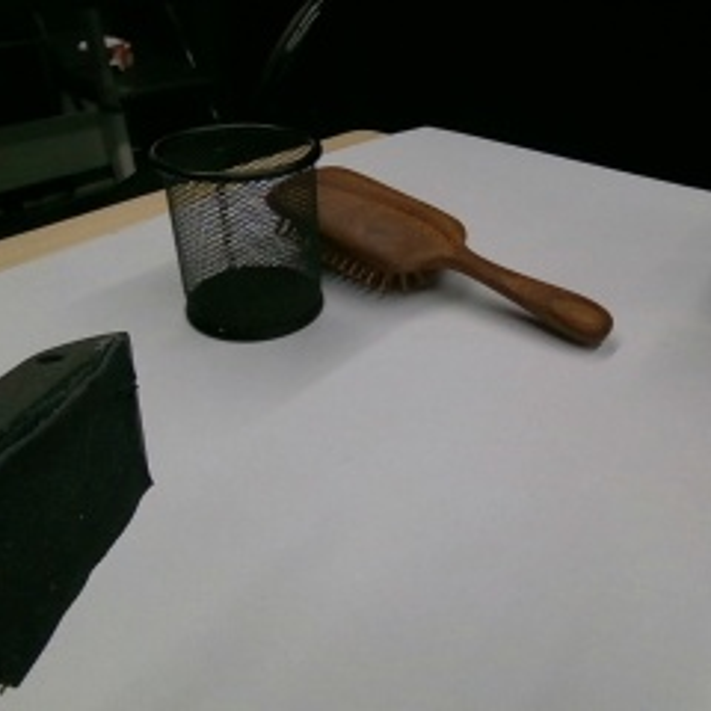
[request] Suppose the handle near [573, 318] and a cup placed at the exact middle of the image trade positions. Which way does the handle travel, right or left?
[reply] Left
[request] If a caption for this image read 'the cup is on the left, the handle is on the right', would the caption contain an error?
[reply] No
